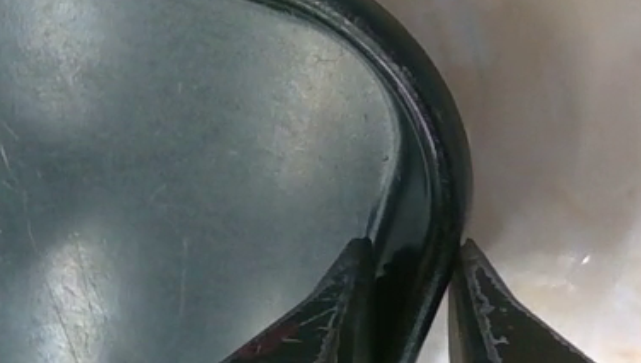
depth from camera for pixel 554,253 Pixel 554,253 lies at roughly 0.144 m from the camera.
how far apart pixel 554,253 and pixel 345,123 The distance from pixel 554,253 to pixel 345,123 is 0.049 m.
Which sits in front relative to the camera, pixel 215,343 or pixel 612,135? Between pixel 215,343 and pixel 612,135, the one closer to the camera is pixel 612,135.
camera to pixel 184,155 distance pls Measured from the camera, pixel 184,155 is 0.159 m away.
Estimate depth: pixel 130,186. In camera coordinates, pixel 130,186 has a depth of 0.167 m.
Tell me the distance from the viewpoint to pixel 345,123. Pixel 345,123 appears at a camera distance of 0.143 m.
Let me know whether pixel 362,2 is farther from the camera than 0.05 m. yes
